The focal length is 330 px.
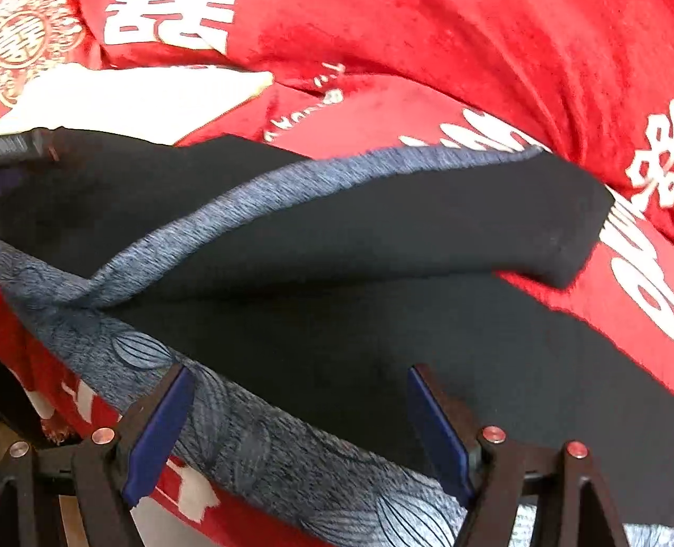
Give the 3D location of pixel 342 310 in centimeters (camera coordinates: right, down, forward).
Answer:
(0.3, 1.9, 16.7)

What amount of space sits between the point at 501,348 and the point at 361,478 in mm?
99

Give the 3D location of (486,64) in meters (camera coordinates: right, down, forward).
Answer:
(0.198, -0.263, 0.318)

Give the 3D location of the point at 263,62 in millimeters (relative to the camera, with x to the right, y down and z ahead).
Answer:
(-105, -334, 427)

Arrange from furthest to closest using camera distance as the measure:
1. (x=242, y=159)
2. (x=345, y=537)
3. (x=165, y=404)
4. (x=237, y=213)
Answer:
(x=242, y=159), (x=237, y=213), (x=345, y=537), (x=165, y=404)

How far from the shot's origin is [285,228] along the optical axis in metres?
0.167

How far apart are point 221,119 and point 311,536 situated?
1.277 feet

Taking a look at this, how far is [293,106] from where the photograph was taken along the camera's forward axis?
1.346 feet

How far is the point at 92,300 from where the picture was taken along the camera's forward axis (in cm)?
15.4

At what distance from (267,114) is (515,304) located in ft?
1.139

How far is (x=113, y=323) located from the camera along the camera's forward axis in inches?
6.17

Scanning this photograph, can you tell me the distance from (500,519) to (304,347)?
0.398ft

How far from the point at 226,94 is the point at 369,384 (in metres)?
0.384

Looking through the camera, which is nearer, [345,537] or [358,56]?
[345,537]

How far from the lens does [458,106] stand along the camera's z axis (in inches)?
14.41

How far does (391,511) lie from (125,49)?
775 millimetres

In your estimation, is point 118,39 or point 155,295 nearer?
point 155,295

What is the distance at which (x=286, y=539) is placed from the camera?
11.5cm

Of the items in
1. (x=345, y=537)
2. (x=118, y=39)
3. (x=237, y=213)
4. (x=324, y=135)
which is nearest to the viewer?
(x=345, y=537)

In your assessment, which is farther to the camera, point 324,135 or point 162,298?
point 324,135

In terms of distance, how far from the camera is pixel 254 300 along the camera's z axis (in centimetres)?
16.8

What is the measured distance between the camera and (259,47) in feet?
1.325

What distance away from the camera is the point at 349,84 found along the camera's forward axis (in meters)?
0.410
